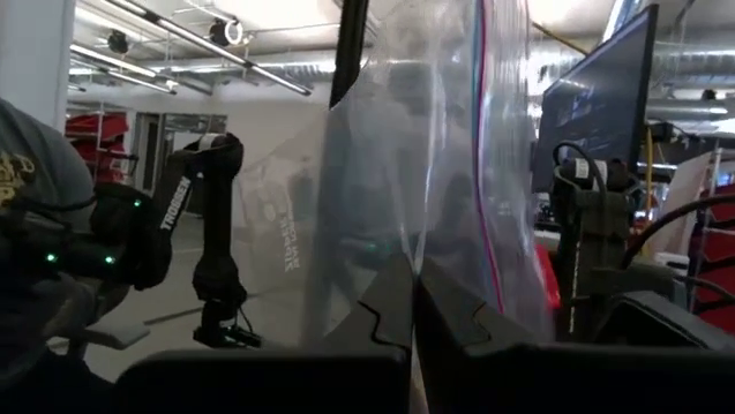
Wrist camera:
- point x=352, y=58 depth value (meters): 0.58
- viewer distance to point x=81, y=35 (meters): 4.44
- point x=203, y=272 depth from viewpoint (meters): 0.68
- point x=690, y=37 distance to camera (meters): 2.60
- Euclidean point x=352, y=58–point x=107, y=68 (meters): 5.80
